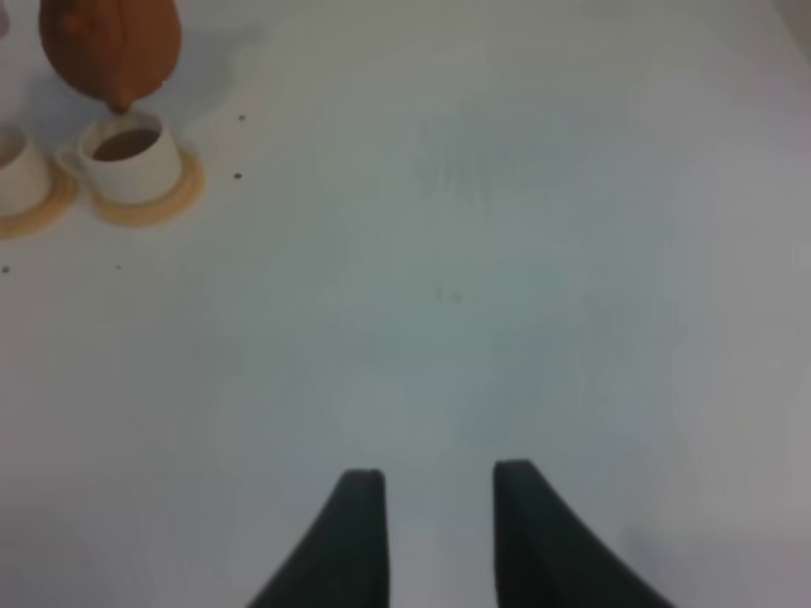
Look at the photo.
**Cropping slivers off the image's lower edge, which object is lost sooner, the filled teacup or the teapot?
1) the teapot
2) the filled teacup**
2)

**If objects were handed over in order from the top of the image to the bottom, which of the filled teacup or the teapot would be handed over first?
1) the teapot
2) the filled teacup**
1)

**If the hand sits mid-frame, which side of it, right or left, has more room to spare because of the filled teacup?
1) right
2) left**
1)

